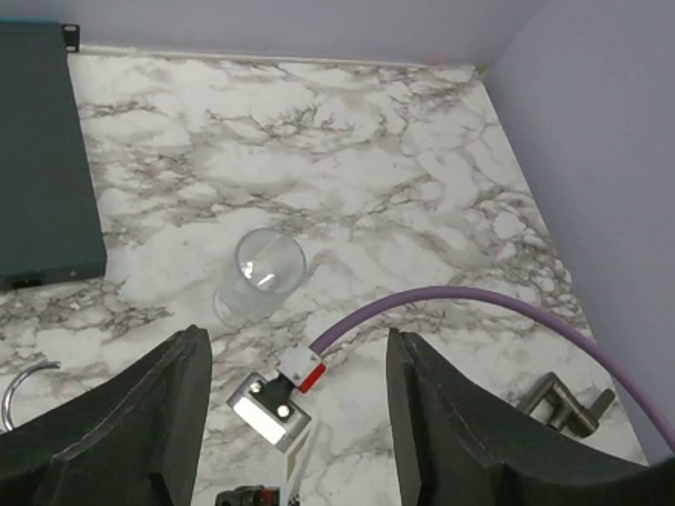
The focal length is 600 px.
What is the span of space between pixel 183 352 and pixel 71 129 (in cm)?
54.8

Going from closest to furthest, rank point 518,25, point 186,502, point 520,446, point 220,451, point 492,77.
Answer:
point 520,446 → point 186,502 → point 220,451 → point 518,25 → point 492,77

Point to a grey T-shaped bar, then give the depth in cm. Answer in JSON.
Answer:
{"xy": [568, 399], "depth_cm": 73.2}

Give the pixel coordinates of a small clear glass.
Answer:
[266, 272]

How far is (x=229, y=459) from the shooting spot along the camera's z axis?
568mm

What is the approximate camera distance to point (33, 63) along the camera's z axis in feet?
2.009

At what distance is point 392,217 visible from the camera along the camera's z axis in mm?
776

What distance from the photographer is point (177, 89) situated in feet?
2.382

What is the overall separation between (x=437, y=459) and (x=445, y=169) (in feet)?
2.565

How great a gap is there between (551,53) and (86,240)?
0.703 meters

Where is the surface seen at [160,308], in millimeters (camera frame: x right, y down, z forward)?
(-178, 56, 603)

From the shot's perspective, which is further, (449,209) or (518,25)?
(518,25)

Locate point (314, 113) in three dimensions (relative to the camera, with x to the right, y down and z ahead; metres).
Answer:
(-0.031, -0.184, 0.799)

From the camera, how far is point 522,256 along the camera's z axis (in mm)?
840

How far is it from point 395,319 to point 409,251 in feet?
0.320

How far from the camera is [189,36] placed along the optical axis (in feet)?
2.421

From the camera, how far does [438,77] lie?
0.932 meters

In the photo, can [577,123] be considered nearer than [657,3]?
No

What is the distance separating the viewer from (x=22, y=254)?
0.529 metres
